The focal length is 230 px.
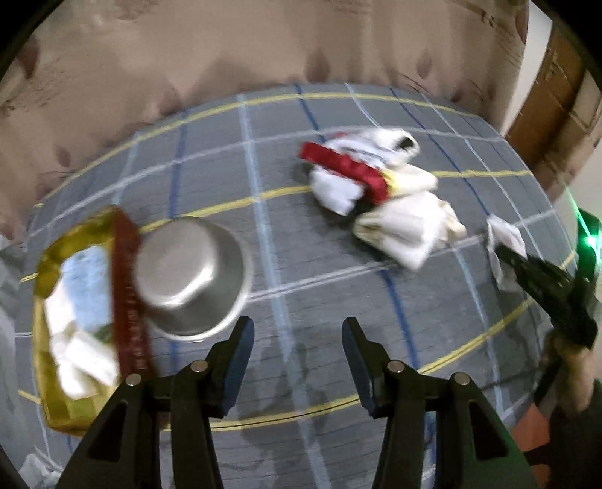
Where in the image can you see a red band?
(344, 166)

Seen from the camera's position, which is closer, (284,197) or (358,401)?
(358,401)

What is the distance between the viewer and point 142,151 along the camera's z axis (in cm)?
29.8

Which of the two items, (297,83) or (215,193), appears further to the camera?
(297,83)

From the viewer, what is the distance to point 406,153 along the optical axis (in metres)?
0.222

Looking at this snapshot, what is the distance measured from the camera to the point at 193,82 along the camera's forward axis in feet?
0.943

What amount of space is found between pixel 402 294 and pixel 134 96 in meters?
0.513

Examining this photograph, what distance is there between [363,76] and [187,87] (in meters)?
0.346

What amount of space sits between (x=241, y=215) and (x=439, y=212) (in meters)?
0.196

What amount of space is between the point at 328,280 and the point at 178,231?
0.142 metres

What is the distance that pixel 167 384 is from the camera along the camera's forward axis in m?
0.069

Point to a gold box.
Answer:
(47, 263)

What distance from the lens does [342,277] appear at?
0.208 meters

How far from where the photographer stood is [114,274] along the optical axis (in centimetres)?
15.9

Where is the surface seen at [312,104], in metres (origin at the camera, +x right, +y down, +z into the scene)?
(0.027, -0.270, 0.336)

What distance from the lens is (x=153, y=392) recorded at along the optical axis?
0.208 ft

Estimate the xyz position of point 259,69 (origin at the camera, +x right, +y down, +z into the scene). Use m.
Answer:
(-0.067, -0.342, 0.308)

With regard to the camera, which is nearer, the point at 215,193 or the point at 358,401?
the point at 358,401

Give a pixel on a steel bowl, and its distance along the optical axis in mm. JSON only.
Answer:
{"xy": [192, 275], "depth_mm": 168}

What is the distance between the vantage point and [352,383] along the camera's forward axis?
0.548 ft
